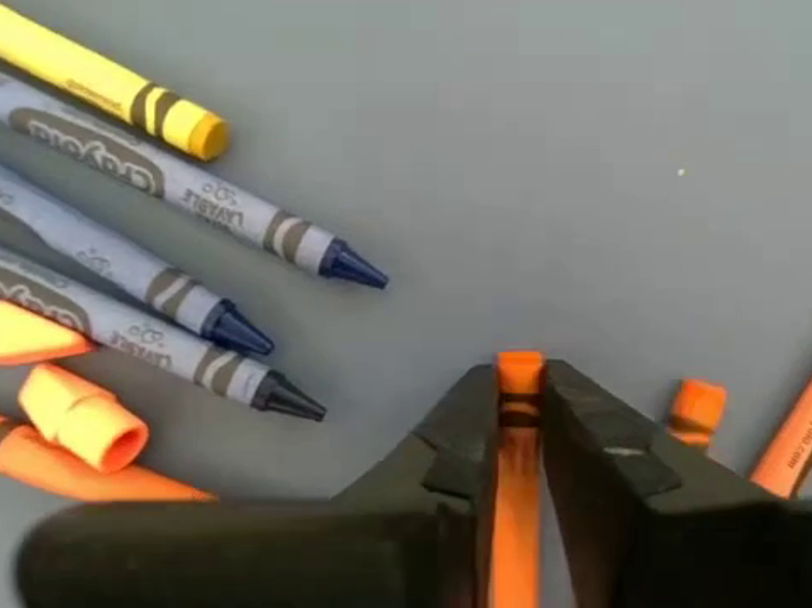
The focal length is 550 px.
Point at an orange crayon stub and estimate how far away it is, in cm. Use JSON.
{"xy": [82, 420], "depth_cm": 9.4}
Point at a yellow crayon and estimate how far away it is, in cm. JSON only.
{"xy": [143, 107], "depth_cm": 9.7}
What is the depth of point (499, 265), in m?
0.109
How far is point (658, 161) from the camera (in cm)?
11.2
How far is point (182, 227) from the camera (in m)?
0.103
